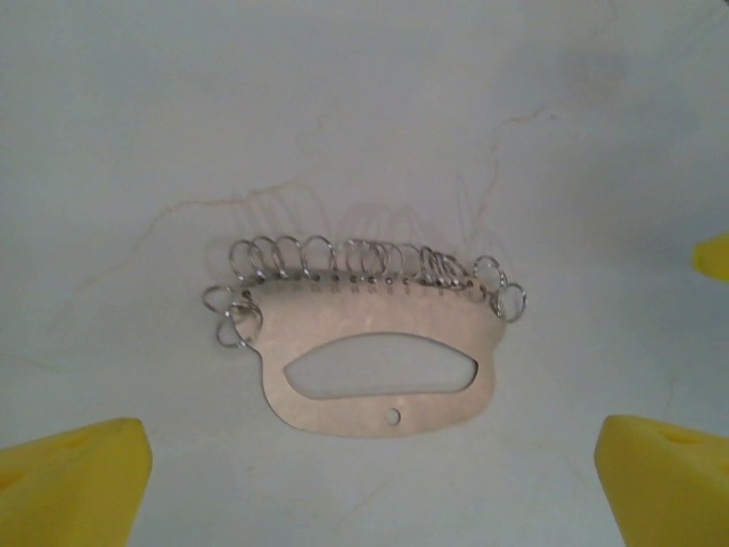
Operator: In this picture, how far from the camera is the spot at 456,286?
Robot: ~9.9 in.
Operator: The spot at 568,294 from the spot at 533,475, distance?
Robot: ~4.6 in.
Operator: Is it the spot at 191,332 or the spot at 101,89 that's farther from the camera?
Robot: The spot at 101,89.
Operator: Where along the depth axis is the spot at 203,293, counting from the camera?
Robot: ~8.2 in.
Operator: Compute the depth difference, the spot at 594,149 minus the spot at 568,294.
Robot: ~2.9 in.
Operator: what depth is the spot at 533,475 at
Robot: ~8.9 in.
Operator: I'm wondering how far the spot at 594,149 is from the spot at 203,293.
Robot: ~12.6 in.
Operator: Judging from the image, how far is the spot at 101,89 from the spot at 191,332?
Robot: ~5.6 in.
